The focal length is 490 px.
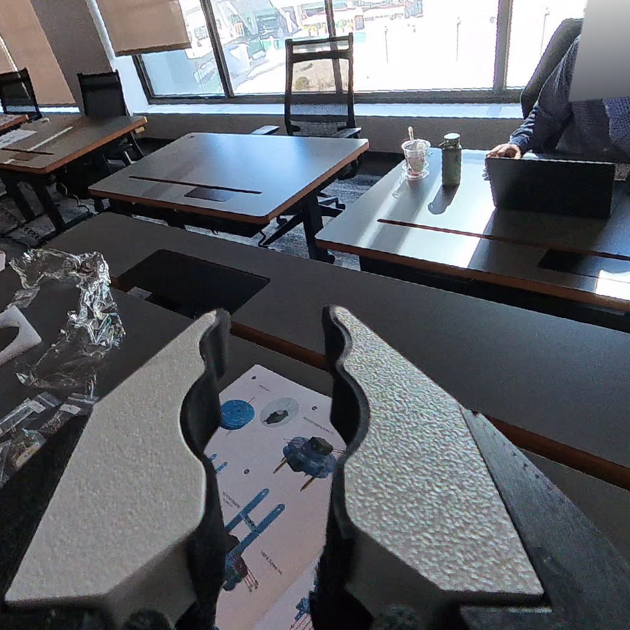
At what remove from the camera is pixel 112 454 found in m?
0.081

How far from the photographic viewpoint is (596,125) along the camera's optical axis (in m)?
1.792

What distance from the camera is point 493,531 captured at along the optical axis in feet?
0.232

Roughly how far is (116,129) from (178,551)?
3338 millimetres

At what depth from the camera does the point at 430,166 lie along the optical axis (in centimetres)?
197.0

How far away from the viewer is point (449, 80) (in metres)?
3.547

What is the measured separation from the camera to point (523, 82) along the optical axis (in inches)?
129.55

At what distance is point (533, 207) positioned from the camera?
153.7 cm

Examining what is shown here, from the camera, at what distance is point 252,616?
327 mm

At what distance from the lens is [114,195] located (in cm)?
234.0

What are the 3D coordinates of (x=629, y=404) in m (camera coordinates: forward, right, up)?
(0.430, 0.263, -0.080)

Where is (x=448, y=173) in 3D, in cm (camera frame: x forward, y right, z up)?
(177.5, 44.6, 46.9)

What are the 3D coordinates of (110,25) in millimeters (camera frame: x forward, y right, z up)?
(4795, -1986, 2727)
